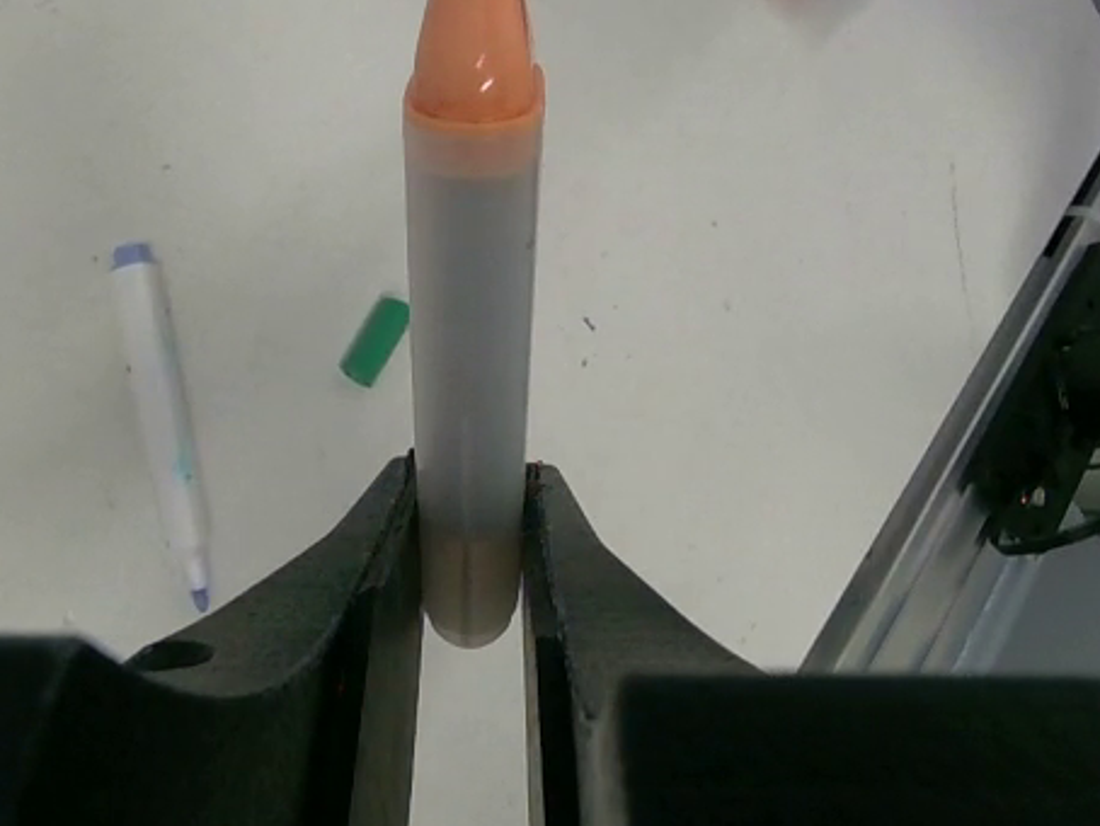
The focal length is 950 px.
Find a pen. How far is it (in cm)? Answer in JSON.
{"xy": [476, 90], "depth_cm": 8.9}
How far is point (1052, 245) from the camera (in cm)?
57.5
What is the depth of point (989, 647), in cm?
48.1
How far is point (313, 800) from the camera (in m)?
0.060
